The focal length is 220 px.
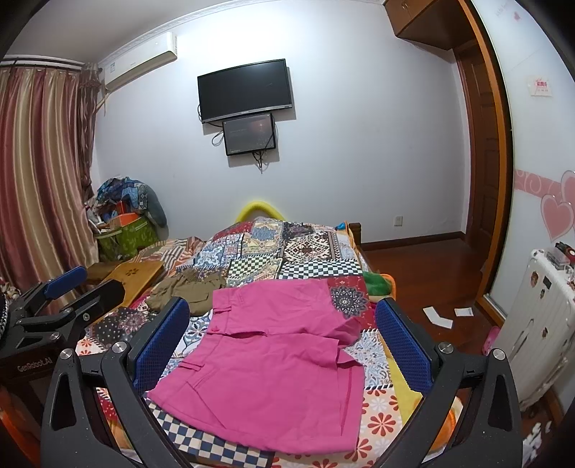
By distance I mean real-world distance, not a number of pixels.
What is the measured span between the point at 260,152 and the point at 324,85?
75.5 cm

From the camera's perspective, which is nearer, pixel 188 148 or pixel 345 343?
pixel 345 343

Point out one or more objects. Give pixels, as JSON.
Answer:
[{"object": "white suitcase", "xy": [539, 323]}]

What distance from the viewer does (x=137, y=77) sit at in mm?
1365

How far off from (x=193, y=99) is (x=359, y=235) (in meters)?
1.656

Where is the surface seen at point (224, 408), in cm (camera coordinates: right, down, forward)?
(-7.6, 22.8, 22.8)

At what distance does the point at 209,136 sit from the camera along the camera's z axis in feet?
5.266

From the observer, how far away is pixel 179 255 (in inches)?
47.31

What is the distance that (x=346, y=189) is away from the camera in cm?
172.9

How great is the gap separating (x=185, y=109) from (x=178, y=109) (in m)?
0.068

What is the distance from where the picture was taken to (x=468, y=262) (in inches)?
54.62

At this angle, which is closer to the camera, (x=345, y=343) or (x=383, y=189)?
(x=345, y=343)

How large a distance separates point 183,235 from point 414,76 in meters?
2.582

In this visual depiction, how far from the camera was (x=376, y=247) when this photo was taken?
188.5 cm

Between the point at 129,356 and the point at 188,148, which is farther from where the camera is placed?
the point at 188,148

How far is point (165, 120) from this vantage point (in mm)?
1541

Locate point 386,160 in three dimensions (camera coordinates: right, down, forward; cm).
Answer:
(87.0, -64.9, 161.4)

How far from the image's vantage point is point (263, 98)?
142.1 centimetres
